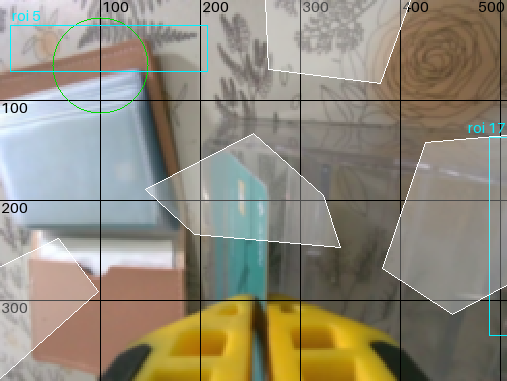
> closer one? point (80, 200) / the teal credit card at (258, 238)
teal credit card at (258, 238)
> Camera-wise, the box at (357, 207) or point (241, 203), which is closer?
point (241, 203)
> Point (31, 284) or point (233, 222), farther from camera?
point (31, 284)
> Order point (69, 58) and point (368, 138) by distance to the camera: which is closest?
point (368, 138)
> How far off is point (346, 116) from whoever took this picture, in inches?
4.4
